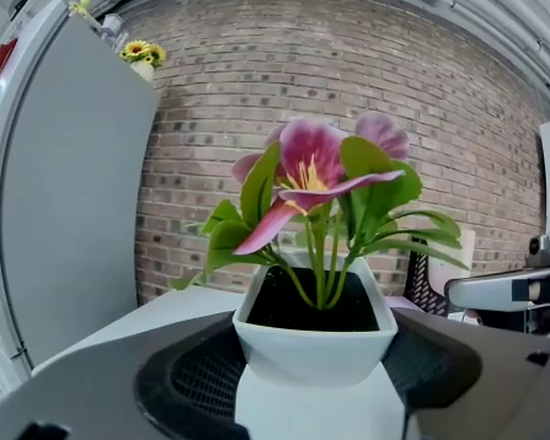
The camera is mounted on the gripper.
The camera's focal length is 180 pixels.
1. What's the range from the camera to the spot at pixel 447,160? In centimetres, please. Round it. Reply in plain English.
58 cm, roughly.
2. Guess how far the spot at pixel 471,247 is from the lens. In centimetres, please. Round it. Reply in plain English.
Somewhere near 35 cm.
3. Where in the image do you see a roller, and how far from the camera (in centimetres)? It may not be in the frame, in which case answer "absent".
absent
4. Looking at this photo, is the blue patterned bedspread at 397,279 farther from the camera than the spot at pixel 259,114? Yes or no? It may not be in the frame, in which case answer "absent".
absent
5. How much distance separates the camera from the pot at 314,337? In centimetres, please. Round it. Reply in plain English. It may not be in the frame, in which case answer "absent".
I'd say 7 cm.
